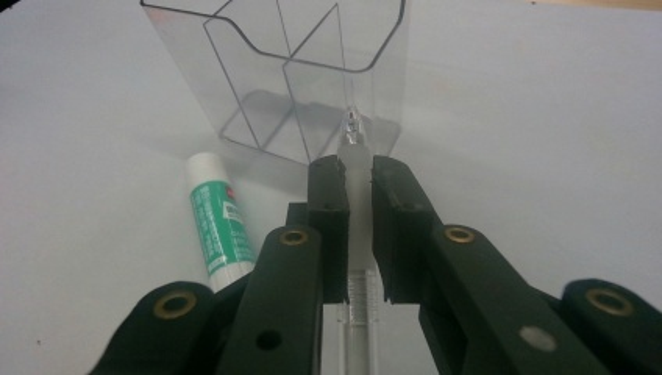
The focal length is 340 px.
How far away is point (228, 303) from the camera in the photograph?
66mm

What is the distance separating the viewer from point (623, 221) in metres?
0.183

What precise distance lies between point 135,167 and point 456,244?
0.247m

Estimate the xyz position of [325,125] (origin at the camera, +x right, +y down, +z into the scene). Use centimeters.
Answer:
(-0.3, -3.3, 18.4)

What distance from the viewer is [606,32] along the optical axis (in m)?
0.273

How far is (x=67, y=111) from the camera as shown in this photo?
11.69 inches

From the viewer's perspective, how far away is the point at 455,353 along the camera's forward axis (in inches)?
2.54

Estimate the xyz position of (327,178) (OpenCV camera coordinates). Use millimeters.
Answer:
(-1, -2, 92)

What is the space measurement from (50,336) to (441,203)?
0.751ft

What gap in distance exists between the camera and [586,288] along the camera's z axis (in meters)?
0.060

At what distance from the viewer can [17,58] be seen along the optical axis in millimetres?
360

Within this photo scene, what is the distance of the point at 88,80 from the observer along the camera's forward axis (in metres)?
0.321

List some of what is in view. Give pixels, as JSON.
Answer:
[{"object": "clear pen", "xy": [356, 141]}, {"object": "clear organizer", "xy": [297, 71]}]

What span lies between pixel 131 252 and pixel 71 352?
57mm

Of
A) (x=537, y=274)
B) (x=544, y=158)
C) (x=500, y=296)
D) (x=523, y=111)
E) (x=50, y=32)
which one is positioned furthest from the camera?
(x=50, y=32)

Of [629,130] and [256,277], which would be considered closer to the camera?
[256,277]

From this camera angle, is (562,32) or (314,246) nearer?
(314,246)

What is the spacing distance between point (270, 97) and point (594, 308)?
0.539 feet
